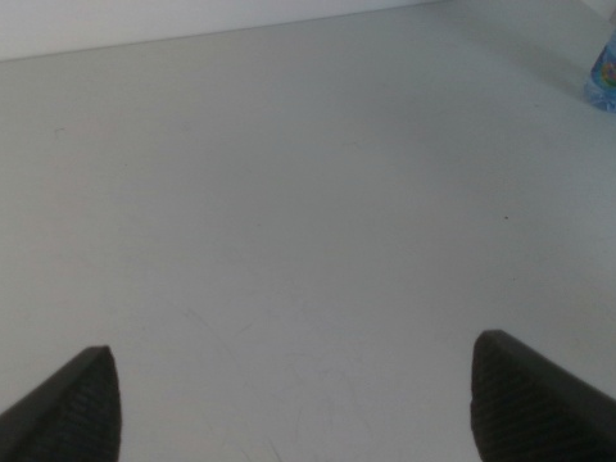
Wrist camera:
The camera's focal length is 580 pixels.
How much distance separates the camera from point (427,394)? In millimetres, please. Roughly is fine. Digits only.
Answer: 399
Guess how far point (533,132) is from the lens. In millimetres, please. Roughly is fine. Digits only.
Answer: 616
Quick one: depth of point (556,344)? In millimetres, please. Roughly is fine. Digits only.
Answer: 440
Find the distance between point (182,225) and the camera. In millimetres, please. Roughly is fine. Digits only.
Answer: 470
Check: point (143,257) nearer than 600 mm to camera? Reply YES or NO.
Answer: YES
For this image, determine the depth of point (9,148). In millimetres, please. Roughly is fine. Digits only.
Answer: 500
